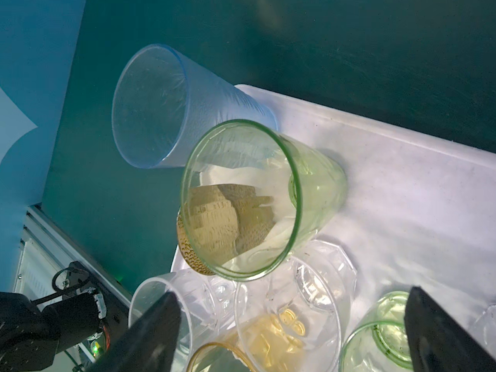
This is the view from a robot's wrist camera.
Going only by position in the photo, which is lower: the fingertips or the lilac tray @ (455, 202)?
the fingertips

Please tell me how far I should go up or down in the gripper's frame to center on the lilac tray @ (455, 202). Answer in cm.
down: 4.2 cm

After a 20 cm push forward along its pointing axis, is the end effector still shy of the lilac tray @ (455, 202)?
no

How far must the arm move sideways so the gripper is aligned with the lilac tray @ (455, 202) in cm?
right: 14.2 cm

